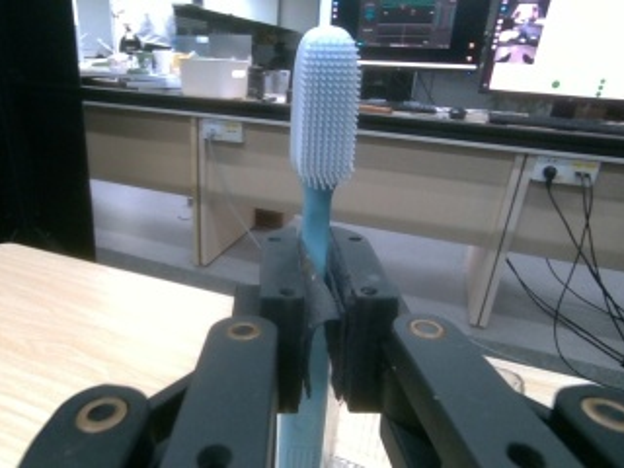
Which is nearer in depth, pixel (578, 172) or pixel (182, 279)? pixel (578, 172)
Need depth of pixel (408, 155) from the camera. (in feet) 4.5 ft
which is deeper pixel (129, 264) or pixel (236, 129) pixel (129, 264)
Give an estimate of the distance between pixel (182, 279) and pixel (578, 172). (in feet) 4.5 ft
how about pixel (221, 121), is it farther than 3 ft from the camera yes
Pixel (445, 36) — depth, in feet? 5.1 ft
